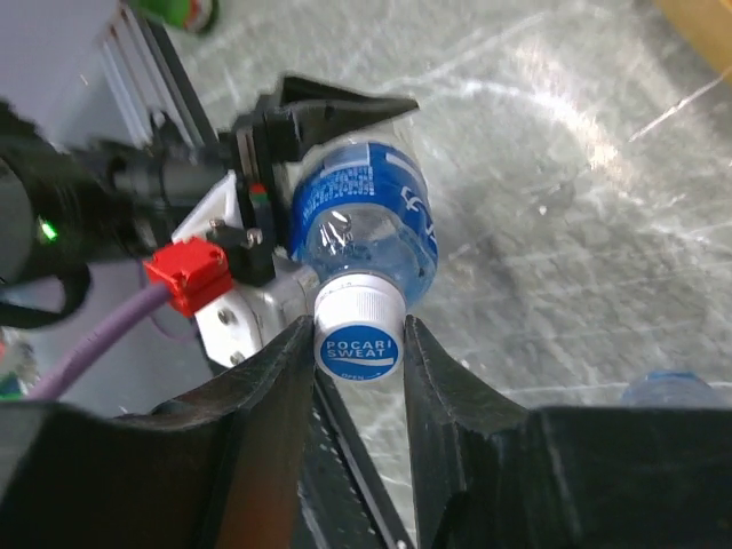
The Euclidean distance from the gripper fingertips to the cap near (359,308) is 2.0 cm.
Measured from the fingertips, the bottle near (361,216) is 4.1 cm away.
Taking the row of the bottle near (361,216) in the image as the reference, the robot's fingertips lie below it.
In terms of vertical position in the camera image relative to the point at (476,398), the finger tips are further up.
